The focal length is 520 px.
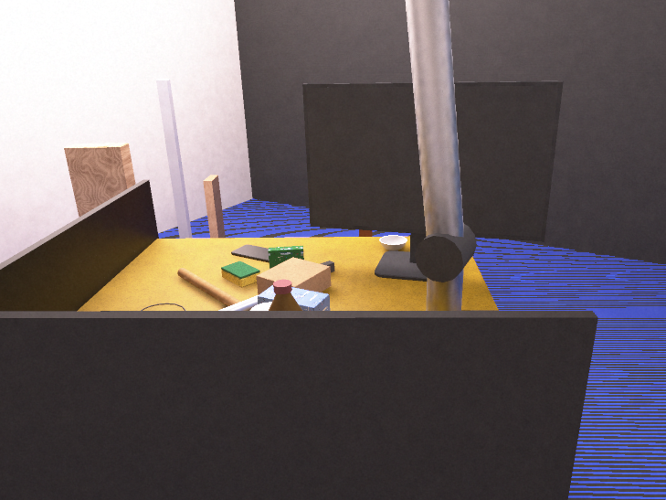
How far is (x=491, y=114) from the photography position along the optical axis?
1.190m

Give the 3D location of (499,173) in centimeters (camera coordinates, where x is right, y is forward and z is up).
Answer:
(39.6, 123.2, 18.3)

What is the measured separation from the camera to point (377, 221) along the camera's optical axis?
4.477 ft

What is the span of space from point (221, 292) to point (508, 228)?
2.331 ft

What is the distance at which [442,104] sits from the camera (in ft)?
2.800

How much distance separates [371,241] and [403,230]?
0.236 m

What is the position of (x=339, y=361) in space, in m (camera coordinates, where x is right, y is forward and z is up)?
(0.009, 0.713, -0.152)

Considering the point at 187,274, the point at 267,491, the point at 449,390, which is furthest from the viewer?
the point at 187,274

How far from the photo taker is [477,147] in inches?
48.25

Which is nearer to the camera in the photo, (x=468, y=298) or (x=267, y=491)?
(x=267, y=491)

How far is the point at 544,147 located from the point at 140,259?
1.120 metres

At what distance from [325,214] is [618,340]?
1571 mm

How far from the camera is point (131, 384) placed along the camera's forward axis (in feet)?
2.462

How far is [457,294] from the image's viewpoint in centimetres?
96.8

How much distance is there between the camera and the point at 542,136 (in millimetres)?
1176

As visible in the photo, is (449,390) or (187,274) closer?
(449,390)

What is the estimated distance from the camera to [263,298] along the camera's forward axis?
1097mm

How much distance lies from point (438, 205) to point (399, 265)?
48.4cm

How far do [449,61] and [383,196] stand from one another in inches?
20.65

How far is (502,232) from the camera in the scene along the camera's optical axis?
50.44 inches

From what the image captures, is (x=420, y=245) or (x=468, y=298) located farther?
(x=468, y=298)

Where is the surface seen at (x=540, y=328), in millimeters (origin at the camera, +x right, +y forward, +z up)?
(270, 674, -102)

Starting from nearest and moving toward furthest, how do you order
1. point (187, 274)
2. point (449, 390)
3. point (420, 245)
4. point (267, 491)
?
point (449, 390) < point (267, 491) < point (420, 245) < point (187, 274)
